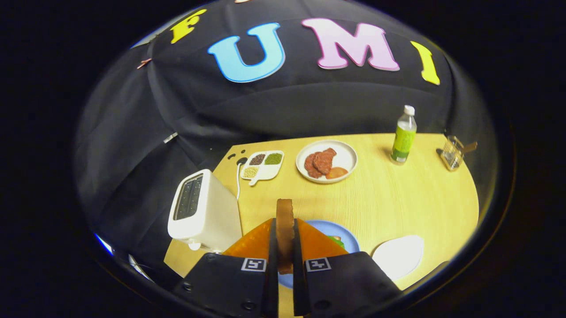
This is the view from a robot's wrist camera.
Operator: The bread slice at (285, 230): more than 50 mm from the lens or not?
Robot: yes
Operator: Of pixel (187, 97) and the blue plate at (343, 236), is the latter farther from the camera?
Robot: no
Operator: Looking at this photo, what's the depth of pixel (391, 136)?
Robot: 49.5 cm
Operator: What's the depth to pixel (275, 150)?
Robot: 59.8 cm
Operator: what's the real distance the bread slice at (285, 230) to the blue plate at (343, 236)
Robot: 23.2 cm
